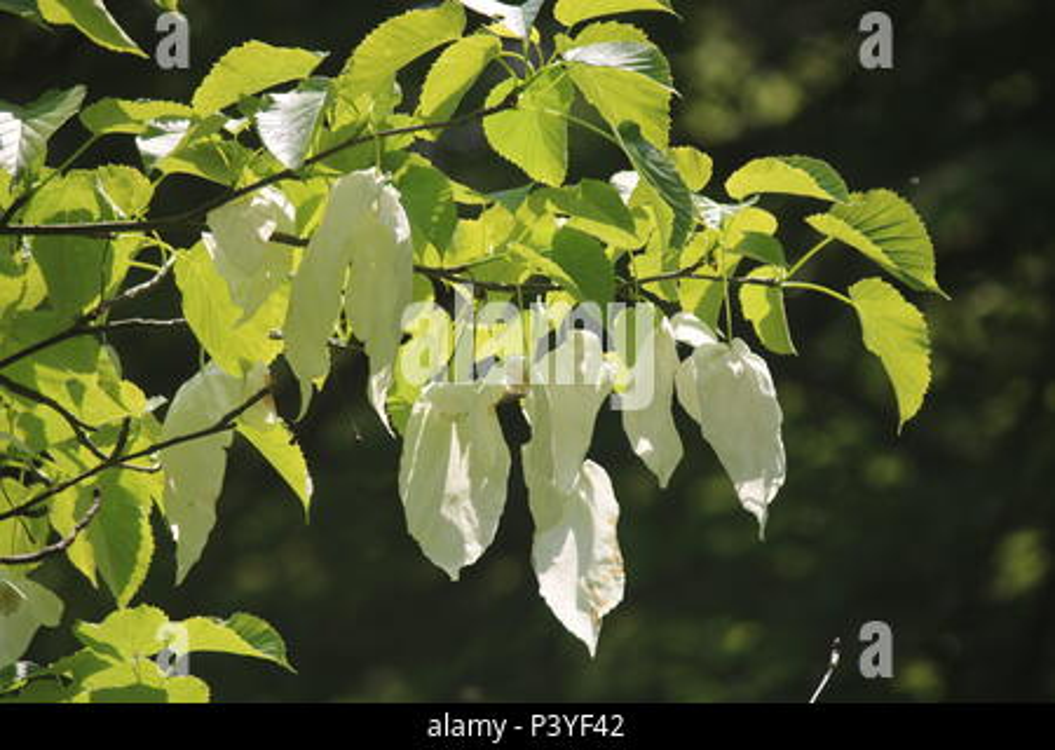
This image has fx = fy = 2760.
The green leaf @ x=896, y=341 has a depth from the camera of 1.74 m.
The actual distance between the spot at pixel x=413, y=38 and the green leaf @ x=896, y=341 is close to 0.37 m.
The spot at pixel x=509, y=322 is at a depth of 1.69 m.
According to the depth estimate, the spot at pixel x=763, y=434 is 1.64 m from the camera.
